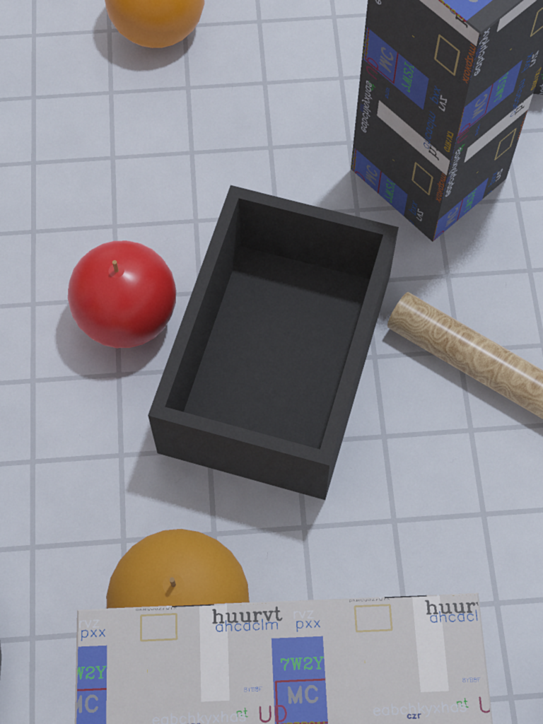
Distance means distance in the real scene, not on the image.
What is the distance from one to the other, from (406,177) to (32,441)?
0.277 m

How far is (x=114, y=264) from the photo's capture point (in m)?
0.715

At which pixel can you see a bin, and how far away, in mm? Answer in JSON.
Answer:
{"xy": [273, 341], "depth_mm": 768}

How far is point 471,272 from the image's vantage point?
0.790m

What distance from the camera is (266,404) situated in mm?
751

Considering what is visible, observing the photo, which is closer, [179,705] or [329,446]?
[179,705]

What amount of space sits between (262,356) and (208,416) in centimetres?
5.1

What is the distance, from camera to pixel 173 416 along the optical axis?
68.5cm

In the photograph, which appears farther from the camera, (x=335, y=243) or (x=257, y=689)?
(x=335, y=243)

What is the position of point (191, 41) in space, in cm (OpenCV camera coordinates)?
(-5.5, -22.1, 86.4)

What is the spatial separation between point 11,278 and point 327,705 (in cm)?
40.0

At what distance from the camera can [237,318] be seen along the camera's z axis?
0.774m

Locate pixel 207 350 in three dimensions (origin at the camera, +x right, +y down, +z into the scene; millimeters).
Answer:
(-39, -7, 766)

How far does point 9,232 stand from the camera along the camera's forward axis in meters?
0.803

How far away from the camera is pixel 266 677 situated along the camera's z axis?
0.492 meters

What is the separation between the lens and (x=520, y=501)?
72.9 cm

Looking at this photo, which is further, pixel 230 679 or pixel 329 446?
pixel 329 446

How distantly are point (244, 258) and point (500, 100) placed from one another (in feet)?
0.622
